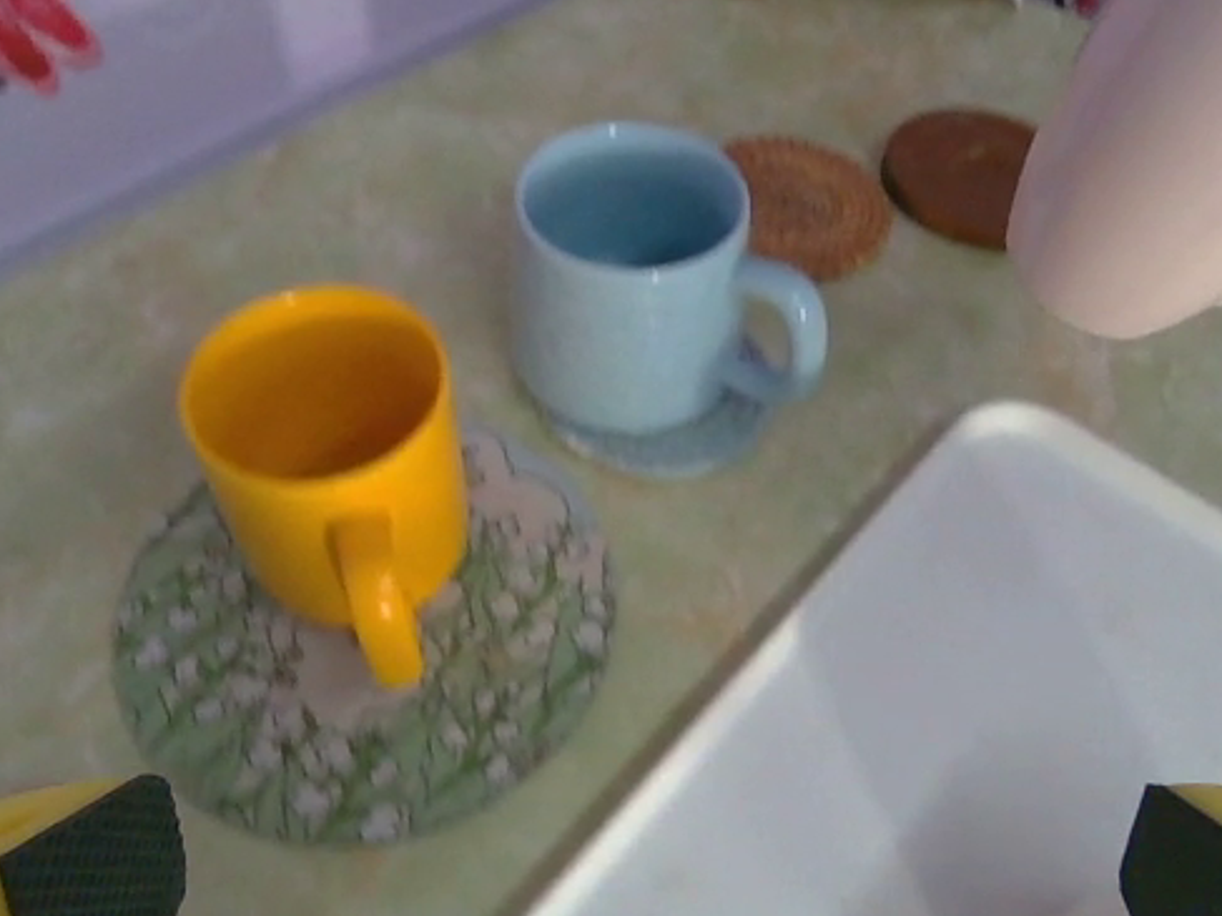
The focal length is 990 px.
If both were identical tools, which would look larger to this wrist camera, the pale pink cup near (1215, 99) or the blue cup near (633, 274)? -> The pale pink cup
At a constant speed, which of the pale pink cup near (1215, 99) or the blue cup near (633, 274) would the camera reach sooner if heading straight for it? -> The pale pink cup
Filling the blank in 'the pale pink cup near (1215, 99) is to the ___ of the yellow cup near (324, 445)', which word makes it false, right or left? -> Left
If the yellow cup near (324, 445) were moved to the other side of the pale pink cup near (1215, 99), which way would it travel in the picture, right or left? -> Right
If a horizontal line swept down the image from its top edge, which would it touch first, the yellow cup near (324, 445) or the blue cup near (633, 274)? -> The blue cup
